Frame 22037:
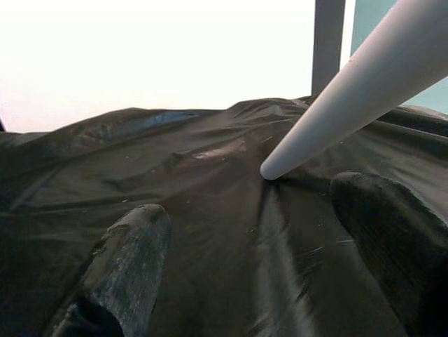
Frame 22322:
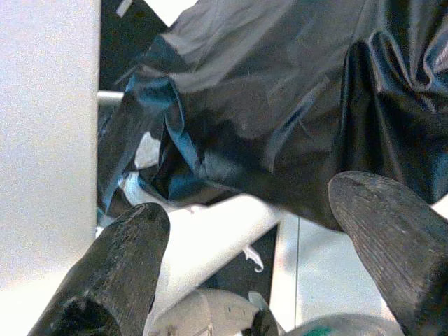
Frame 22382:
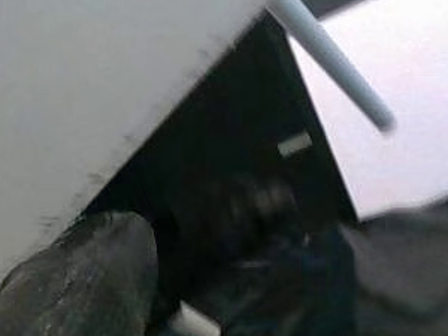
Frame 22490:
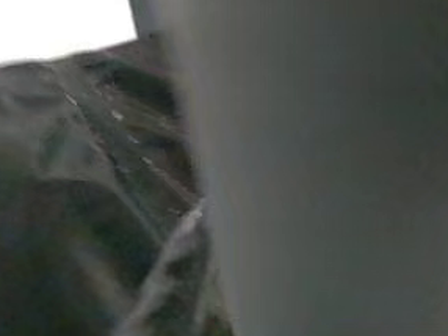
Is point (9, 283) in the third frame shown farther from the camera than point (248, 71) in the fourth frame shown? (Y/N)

Y.

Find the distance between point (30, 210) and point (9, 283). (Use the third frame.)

Around 9 mm.

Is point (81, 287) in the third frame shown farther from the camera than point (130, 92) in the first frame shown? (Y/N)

N.

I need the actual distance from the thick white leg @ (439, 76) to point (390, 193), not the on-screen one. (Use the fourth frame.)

Around 11 mm.

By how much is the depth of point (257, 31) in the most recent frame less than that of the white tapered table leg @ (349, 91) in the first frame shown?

66 mm.

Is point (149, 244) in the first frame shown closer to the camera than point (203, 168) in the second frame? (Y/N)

Y.

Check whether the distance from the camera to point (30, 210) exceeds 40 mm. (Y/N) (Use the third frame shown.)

Y.

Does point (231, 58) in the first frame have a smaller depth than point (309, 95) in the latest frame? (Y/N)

N.

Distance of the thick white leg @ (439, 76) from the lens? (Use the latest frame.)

Around 44 mm.

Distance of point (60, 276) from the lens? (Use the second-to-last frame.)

Around 77 mm.

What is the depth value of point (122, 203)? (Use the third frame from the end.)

Around 310 mm.

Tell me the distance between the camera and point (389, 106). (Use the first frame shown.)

Around 110 mm.

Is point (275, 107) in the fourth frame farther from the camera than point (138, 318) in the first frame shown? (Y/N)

N.

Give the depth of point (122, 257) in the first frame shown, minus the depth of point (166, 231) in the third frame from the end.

-29 mm.

